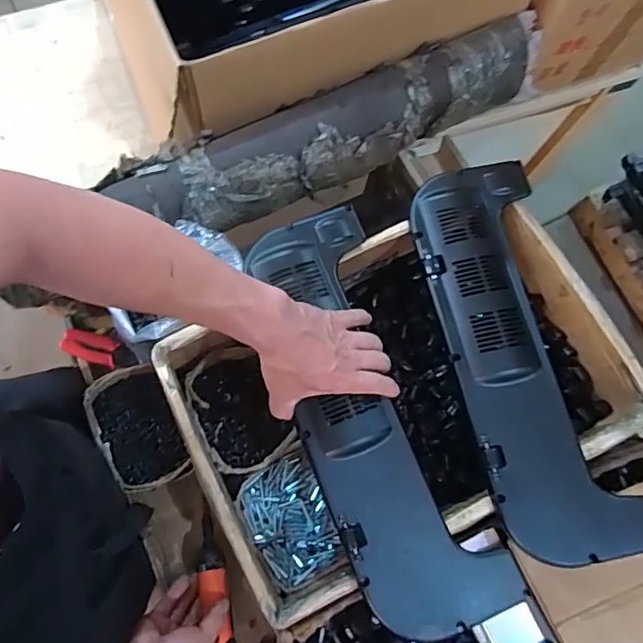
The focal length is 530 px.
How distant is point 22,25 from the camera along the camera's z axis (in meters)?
0.98

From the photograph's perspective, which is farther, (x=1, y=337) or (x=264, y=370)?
(x=1, y=337)

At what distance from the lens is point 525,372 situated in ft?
2.15

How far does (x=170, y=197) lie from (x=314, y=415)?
34.3 centimetres

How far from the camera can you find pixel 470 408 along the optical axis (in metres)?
0.65

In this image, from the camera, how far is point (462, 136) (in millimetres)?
1077

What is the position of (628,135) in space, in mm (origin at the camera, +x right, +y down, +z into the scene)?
(1184, -727, 2190)

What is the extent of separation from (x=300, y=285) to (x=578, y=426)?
1.369 feet

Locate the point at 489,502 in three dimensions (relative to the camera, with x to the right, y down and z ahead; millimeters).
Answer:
(186, 203, 631)

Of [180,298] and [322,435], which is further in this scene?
[322,435]

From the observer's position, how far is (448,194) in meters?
0.70

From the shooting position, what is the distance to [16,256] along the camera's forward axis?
0.37m

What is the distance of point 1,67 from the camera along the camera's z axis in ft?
3.15

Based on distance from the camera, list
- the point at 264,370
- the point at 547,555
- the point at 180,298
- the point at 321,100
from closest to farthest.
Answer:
the point at 180,298
the point at 264,370
the point at 547,555
the point at 321,100

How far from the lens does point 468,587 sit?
0.59 metres

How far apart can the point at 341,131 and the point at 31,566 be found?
0.62 meters

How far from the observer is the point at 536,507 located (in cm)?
63.6

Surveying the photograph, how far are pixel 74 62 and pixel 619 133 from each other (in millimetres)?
2082

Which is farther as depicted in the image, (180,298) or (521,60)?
(521,60)

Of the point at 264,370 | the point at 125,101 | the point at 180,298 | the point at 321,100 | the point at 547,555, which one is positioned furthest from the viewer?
the point at 125,101

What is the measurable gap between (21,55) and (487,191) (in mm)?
916

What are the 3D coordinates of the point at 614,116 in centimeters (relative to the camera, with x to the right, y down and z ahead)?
(116.5, -82.7, 225.2)

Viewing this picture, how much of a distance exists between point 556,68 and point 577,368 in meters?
0.54
